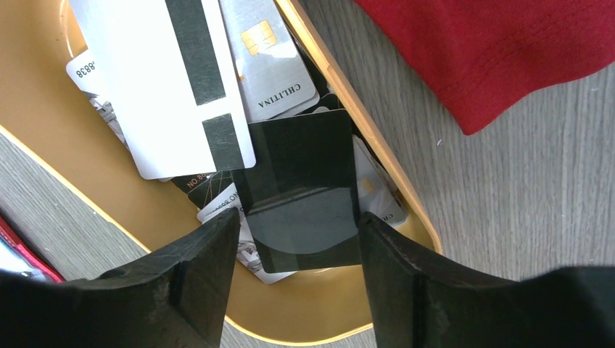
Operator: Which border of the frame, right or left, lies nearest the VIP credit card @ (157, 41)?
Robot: left
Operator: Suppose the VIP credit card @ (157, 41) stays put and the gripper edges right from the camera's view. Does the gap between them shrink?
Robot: no
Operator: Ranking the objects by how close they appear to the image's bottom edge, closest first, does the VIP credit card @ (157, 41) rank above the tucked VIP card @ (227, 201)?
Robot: no
